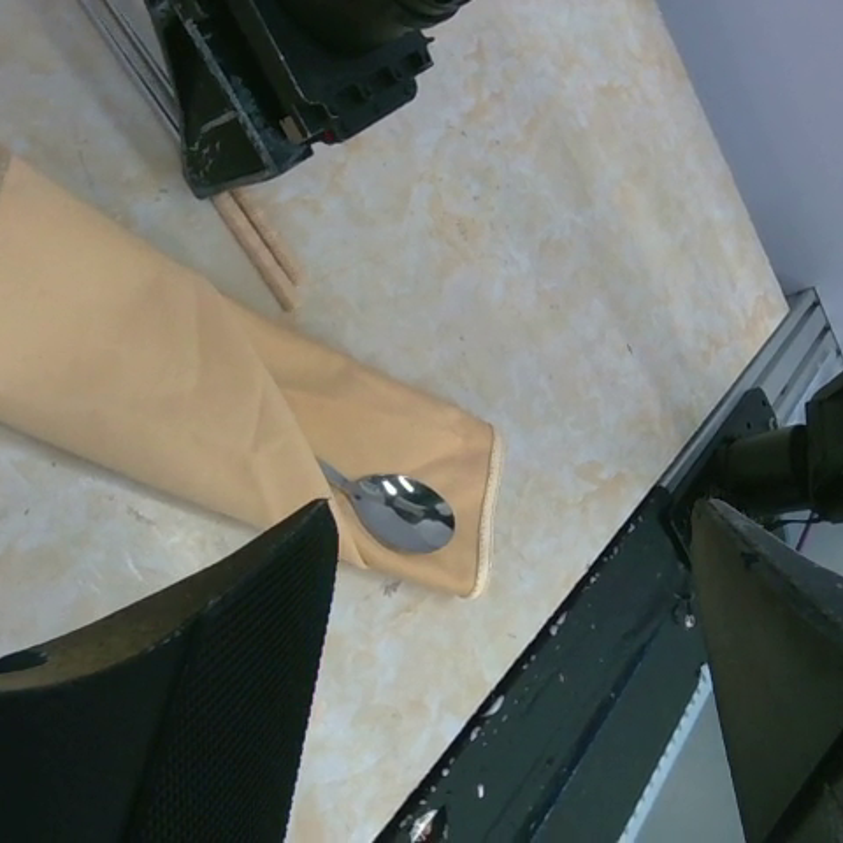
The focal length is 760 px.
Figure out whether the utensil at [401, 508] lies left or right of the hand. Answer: Left
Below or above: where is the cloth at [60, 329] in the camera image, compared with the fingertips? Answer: Above
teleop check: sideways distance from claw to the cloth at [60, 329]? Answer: 15.0 centimetres to the left
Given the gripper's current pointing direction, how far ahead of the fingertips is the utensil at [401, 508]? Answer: 10.4 centimetres
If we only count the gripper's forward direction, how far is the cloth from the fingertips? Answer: 10.2 centimetres
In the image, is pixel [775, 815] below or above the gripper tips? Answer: Below
